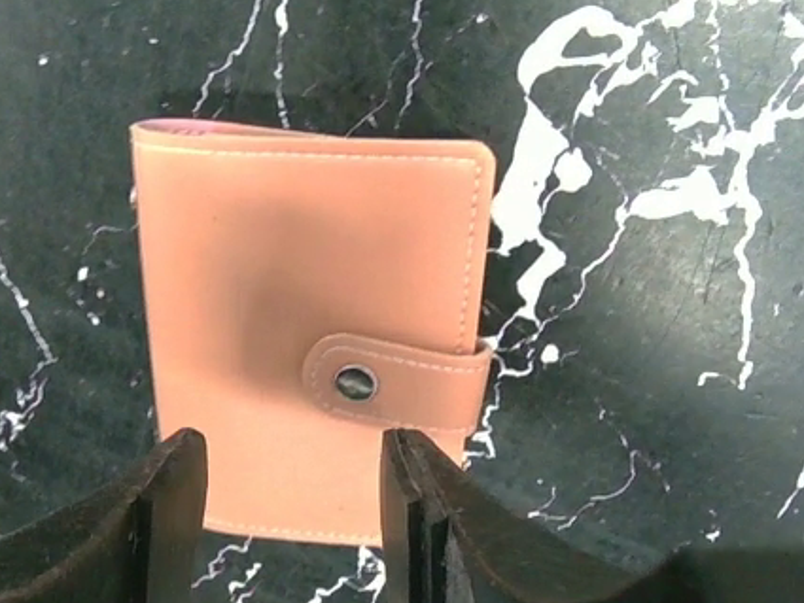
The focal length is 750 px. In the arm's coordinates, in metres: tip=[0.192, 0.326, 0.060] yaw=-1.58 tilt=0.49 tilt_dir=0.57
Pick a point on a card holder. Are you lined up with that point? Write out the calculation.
Card holder: at (313, 261)
Spot straight below the gripper: (322, 388)
Error right in the image: about -0.002 m
Error up in the image: about 0.029 m
Image right, in the arm's axes = (cos(yaw), sin(yaw)) = (cos(-1.58), sin(-1.58)) = (-0.009, -1.000)
Image up, in the arm's axes = (-sin(yaw), cos(yaw)) = (1.000, -0.009)
Move = error right * image right + error up * image up = -0.002 * (-0.009, -1.000) + 0.029 * (1.000, -0.009) = (0.029, 0.002) m
Target = tip + move = (0.192, 0.326) + (0.029, 0.002) = (0.221, 0.328) m
Length of the move = sqrt(0.029^2 + 0.002^2) = 0.029 m
Lined up (within 0.02 m)? 0.029 >= 0.02, so no
